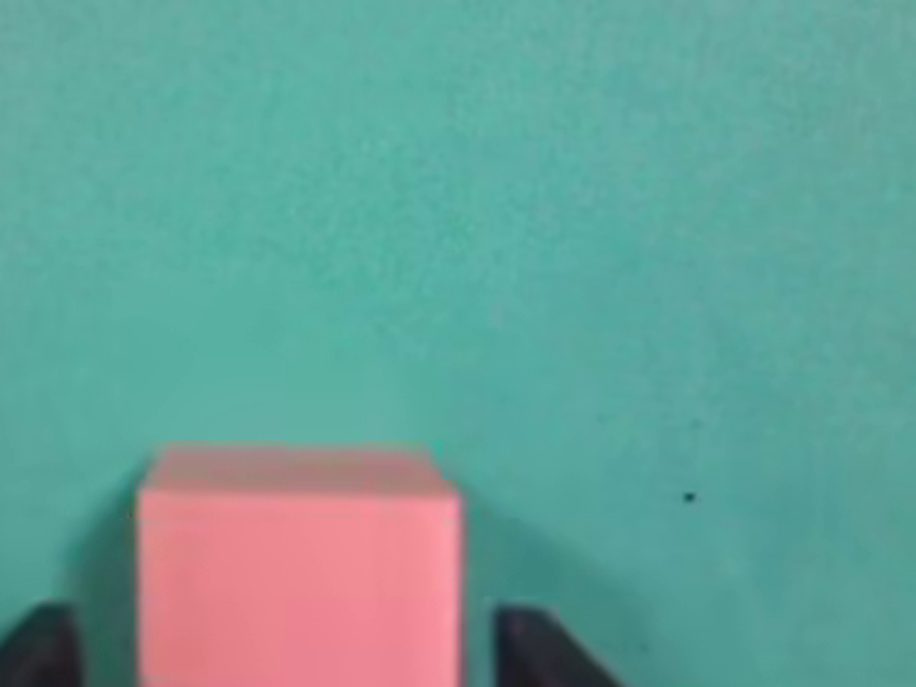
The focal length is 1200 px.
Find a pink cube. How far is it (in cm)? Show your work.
Location: (299, 634)
Opposite edges: (135, 638), (462, 638)
Apparent size = 462 - 135 = 327 px
Actual size ≈ 3.2 cm
Depth = focal length × actual size / apparent size = 1200 × 3.2 / 327 = 11.7 cm
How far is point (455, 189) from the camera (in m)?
0.14
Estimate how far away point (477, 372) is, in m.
0.15
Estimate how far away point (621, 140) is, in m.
0.14
